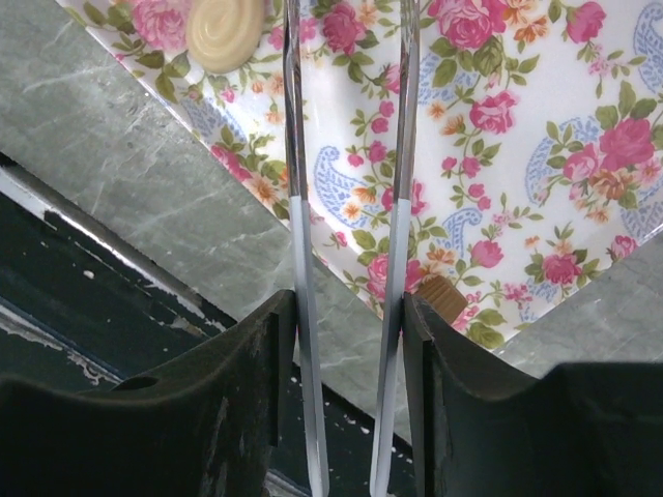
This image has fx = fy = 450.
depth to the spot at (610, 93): 184 mm
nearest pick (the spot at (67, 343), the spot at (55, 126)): the spot at (55, 126)
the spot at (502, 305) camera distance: 224 mm
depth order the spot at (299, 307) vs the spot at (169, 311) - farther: the spot at (169, 311)
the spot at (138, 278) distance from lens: 232 mm
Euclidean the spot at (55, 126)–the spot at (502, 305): 225 mm
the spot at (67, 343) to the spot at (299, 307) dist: 164 mm
